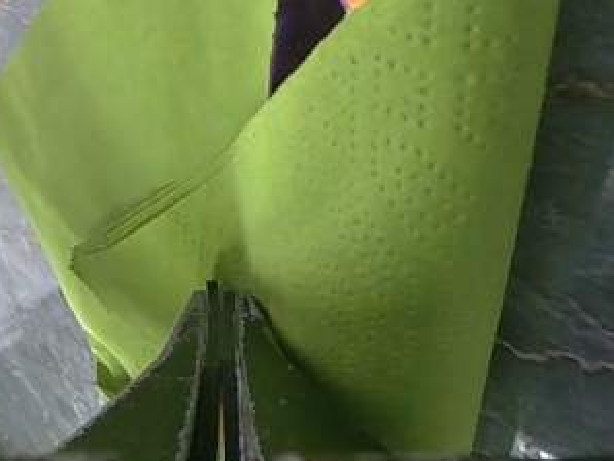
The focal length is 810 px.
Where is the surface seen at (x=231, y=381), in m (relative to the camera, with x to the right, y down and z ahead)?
(-0.010, 0.019, 0.102)

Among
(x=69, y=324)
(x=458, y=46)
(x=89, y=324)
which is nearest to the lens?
(x=458, y=46)

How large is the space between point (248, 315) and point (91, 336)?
0.297ft

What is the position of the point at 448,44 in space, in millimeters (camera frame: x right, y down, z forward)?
(14, -19, 82)

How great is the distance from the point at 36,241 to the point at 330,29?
0.16m

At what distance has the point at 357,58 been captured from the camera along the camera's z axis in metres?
0.09

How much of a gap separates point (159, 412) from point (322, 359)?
0.04 m

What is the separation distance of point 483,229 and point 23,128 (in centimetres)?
13.4

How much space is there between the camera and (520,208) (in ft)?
0.31

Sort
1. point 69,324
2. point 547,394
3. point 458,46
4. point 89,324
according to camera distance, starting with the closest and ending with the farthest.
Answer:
point 458,46, point 547,394, point 89,324, point 69,324

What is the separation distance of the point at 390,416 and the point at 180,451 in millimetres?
48

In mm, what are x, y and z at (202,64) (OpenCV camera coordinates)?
(-17, -27, 129)

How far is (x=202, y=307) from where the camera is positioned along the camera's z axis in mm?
132

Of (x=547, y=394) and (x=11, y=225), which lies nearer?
(x=547, y=394)

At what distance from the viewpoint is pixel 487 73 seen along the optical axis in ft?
0.27

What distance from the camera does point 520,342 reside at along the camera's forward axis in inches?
4.17

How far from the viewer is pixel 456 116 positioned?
0.284 ft

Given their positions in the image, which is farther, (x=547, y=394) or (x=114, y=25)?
(x=114, y=25)

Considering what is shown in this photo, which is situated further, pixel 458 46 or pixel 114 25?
pixel 114 25

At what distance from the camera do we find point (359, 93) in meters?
0.09

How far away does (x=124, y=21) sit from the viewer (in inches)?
5.54

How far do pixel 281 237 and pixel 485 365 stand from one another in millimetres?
33

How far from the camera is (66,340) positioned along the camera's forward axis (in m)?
0.25
